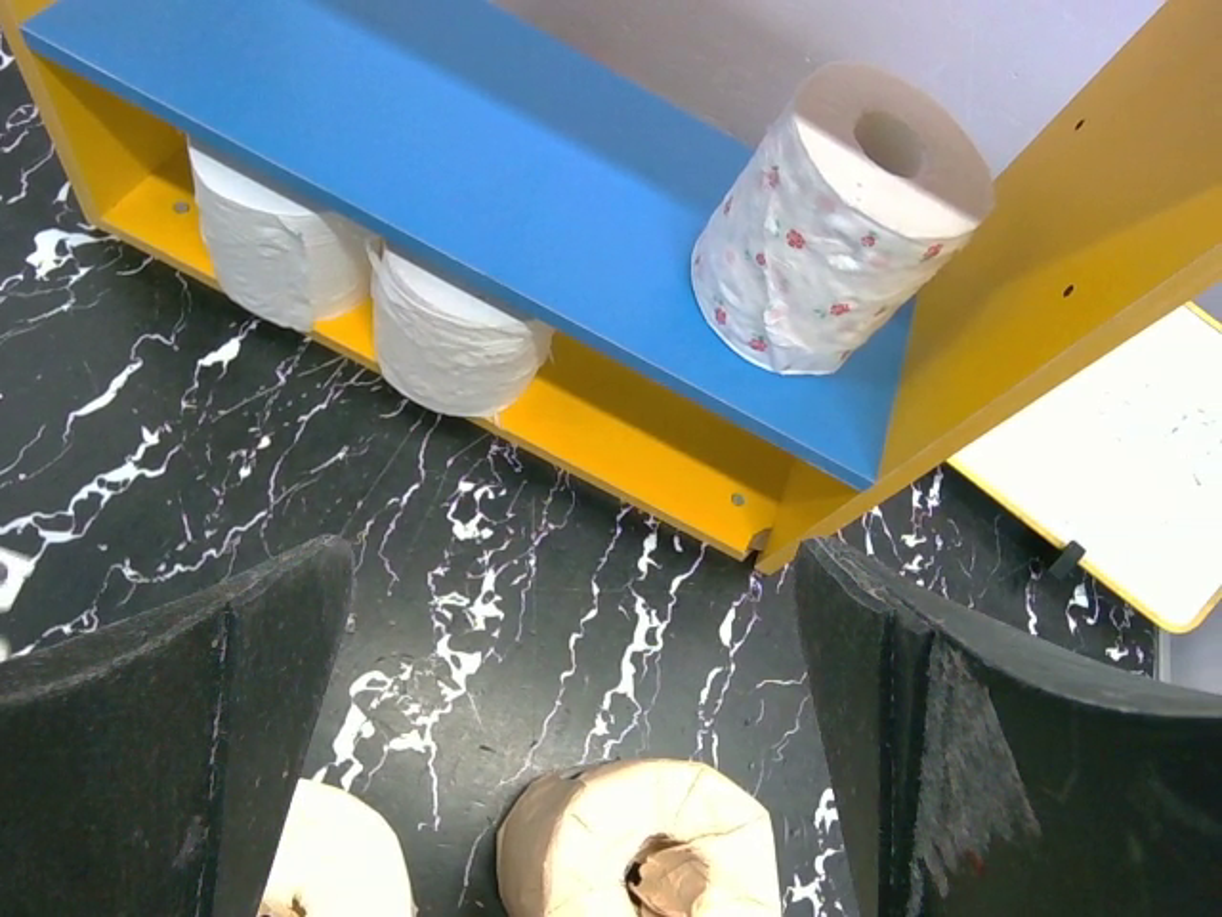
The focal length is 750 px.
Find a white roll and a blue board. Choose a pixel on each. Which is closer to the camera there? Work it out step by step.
White roll: at (863, 190), depth: about 31.7 cm
Blue board: at (545, 182), depth: about 42.1 cm
Compare the depths: 31.7 < 42.1
Answer: white roll
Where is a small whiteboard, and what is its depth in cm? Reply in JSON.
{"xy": [1110, 467], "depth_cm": 57.9}
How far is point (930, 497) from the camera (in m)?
0.597
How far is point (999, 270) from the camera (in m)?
0.379
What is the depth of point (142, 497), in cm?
42.3
